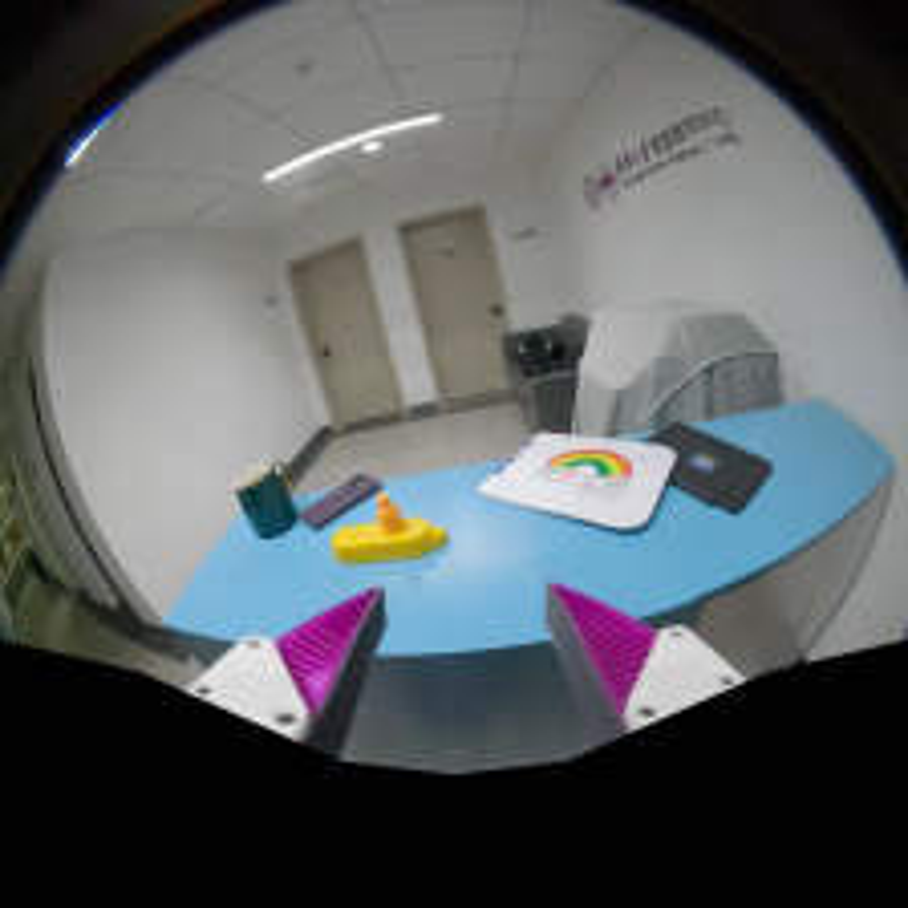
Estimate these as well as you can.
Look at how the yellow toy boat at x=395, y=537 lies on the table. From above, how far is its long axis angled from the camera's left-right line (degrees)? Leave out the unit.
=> 2
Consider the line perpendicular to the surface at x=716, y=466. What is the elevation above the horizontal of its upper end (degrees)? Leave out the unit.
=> 89
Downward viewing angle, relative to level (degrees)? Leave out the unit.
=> 26
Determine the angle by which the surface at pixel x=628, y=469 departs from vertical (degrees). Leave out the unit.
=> 85
